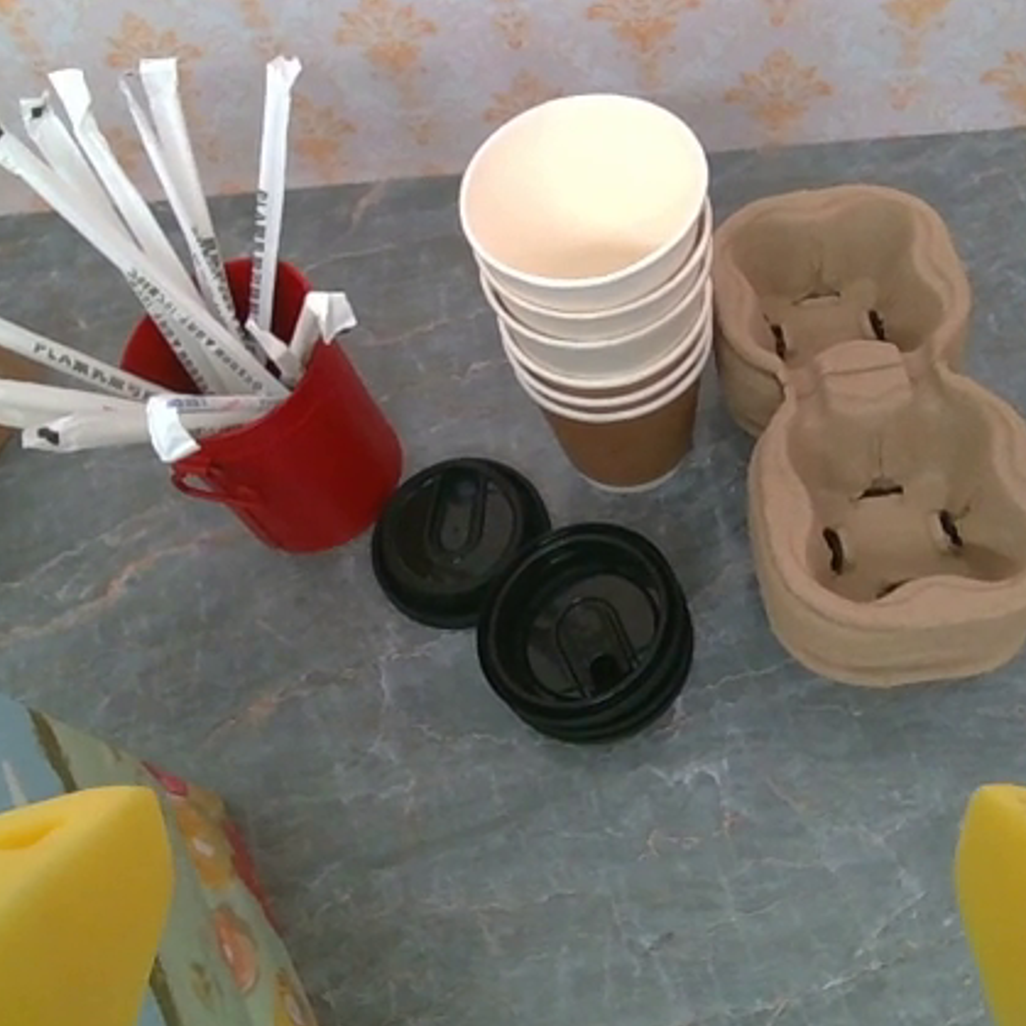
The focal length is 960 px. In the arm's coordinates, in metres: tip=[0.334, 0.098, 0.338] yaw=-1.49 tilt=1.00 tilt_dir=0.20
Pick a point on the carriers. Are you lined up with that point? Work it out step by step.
Carriers: at (877, 464)
Going straight down, the gripper lands at: (704, 984)
Error right in the image ≈ 0.086 m
Error up in the image ≈ 0.183 m
Image right, in the arm's axes = (cos(yaw), sin(yaw)) = (cos(-1.49), sin(-1.49)) = (0.081, -0.997)
Image up, in the arm's axes = (-sin(yaw), cos(yaw)) = (0.997, 0.081)
Move = error right * image right + error up * image up = 0.086 * (0.081, -0.997) + 0.183 * (0.997, 0.081) = (0.189, -0.071) m
Target = tip + move = (0.334, 0.098) + (0.189, -0.071) = (0.523, 0.027) m
Length of the move = sqrt(0.189^2 + (-0.071)^2) = 0.202 m
Lined up (within 0.02 m)? 0.202 >= 0.02, so no
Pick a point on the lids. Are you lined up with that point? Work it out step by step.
Lids: at (584, 628)
Going straight down, the gripper lands at: (704, 984)
Error right in the image ≈ -0.040 m
Error up in the image ≈ 0.136 m
Image right, in the arm's axes = (cos(yaw), sin(yaw)) = (cos(-1.49), sin(-1.49)) = (0.081, -0.997)
Image up, in the arm's axes = (-sin(yaw), cos(yaw)) = (0.997, 0.081)
Move = error right * image right + error up * image up = -0.040 * (0.081, -0.997) + 0.136 * (0.997, 0.081) = (0.132, 0.051) m
Target = tip + move = (0.334, 0.098) + (0.132, 0.051) = (0.466, 0.149) m
Length of the move = sqrt(0.132^2 + 0.051^2) = 0.142 m
Lined up (within 0.02 m)? 0.142 >= 0.02, so no
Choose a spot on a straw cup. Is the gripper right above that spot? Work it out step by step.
Straw cup: at (280, 439)
Going straight down, the gripper lands at: (704, 984)
Error right in the image ≈ -0.158 m
Error up in the image ≈ 0.200 m
Image right, in the arm's axes = (cos(yaw), sin(yaw)) = (cos(-1.49), sin(-1.49)) = (0.081, -0.997)
Image up, in the arm's axes = (-sin(yaw), cos(yaw)) = (0.997, 0.081)
Move = error right * image right + error up * image up = -0.158 * (0.081, -0.997) + 0.200 * (0.997, 0.081) = (0.187, 0.174) m
Target = tip + move = (0.334, 0.098) + (0.187, 0.174) = (0.521, 0.272) m
Length of the move = sqrt(0.187^2 + 0.174^2) = 0.255 m
Lined up (within 0.02 m)? 0.255 >= 0.02, so no
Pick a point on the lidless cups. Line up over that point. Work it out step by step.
Lidless cups: at (593, 282)
Going straight down, the gripper lands at: (704, 984)
Error right in the image ≈ -0.013 m
Error up in the image ≈ 0.197 m
Image right, in the arm's axes = (cos(yaw), sin(yaw)) = (cos(-1.49), sin(-1.49)) = (0.081, -0.997)
Image up, in the arm's axes = (-sin(yaw), cos(yaw)) = (0.997, 0.081)
Move = error right * image right + error up * image up = -0.013 * (0.081, -0.997) + 0.197 * (0.997, 0.081) = (0.195, 0.029) m
Target = tip + move = (0.334, 0.098) + (0.195, 0.029) = (0.529, 0.127) m
Length of the move = sqrt(0.195^2 + 0.029^2) = 0.197 m
Lined up before moving (within 0.02 m)? 0.197 >= 0.02, so no
